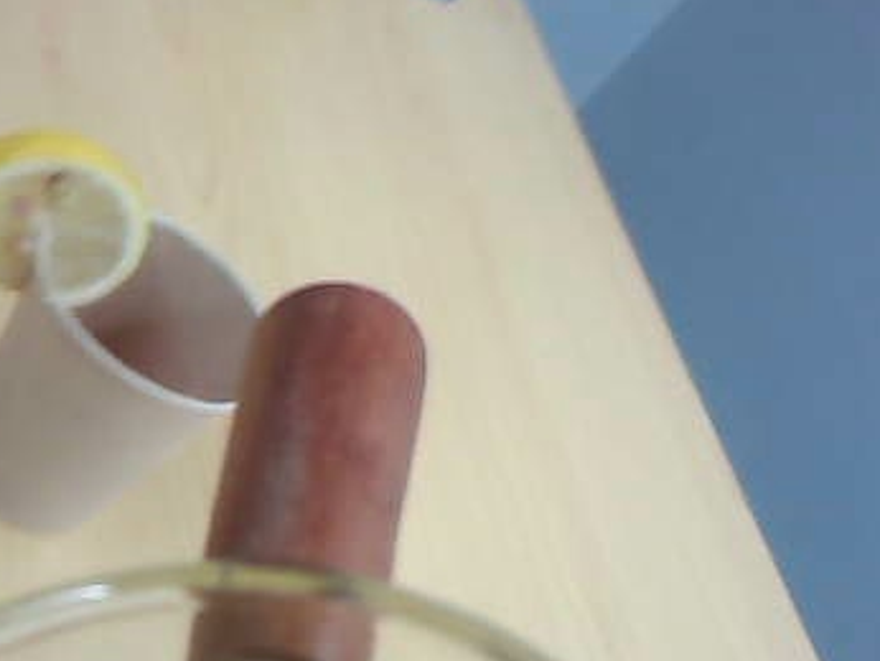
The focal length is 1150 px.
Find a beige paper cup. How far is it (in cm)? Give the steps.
Position in the image: (75, 392)
Edges: (33, 290), (163, 460)
Span in the image = sqrt((163 - 33)**2 + (460 - 290)**2) = 214 px
Actual span ~ 6.3 cm
Depth = focal length * actual span / span in the image = 1150 * 6.3 / 214 = 33.9 cm
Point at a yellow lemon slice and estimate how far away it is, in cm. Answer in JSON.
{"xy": [41, 209], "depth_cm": 31.9}
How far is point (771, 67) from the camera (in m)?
2.176
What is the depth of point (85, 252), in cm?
33.3
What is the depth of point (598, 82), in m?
2.531
